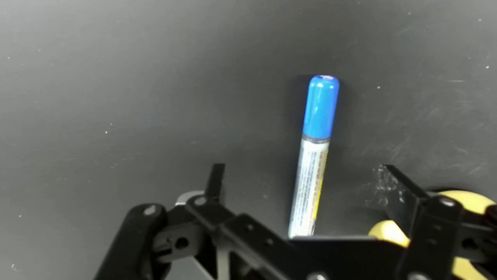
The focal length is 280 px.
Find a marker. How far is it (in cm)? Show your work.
Position in the image: (313, 163)
Opposite edges: (299, 155), (326, 159)
Apparent span = √((326 − 299)² + (159 − 155)²) = 27 px
Actual span ≈ 1.8 cm
Depth = focal length × actual span ÷ apparent span = 280 × 1.8 ÷ 27 = 18.7 cm
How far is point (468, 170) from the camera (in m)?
0.207
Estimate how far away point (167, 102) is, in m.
0.185
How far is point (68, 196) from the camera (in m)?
0.218
